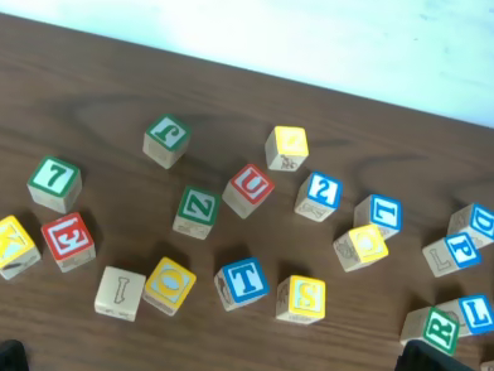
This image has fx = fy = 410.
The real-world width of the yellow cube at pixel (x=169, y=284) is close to 3cm.
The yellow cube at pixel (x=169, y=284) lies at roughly 30cm from the camera.
